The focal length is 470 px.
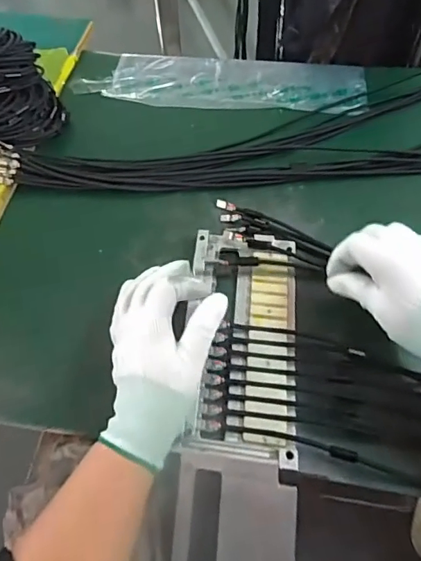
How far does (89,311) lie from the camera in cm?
49.7

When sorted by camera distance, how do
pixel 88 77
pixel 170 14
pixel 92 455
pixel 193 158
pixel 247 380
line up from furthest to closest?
pixel 170 14, pixel 88 77, pixel 193 158, pixel 247 380, pixel 92 455

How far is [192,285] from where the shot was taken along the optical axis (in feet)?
1.366

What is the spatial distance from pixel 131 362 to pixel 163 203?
197 millimetres

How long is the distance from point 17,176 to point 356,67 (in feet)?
1.520

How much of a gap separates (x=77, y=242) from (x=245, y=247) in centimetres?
17.9

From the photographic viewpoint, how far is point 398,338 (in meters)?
0.387

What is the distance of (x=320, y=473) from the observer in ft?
1.306

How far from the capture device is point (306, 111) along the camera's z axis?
56.7cm

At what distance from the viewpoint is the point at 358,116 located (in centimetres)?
57.2

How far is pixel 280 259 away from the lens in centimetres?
47.9

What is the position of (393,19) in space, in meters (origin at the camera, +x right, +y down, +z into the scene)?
(0.238, -0.337, 0.566)

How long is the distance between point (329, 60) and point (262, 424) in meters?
0.482

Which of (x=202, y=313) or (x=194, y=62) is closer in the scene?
(x=202, y=313)

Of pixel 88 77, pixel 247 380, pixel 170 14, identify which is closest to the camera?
pixel 247 380

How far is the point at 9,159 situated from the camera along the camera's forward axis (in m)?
0.517

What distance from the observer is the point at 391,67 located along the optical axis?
627 millimetres

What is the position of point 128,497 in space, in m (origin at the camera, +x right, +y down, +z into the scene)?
(-0.060, 0.148, 0.379)

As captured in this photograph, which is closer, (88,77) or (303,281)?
(303,281)

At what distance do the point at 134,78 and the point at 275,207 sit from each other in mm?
272

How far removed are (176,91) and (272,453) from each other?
1.407ft

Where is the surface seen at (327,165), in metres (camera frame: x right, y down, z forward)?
(0.134, -0.135, 0.538)

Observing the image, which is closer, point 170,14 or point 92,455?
point 92,455
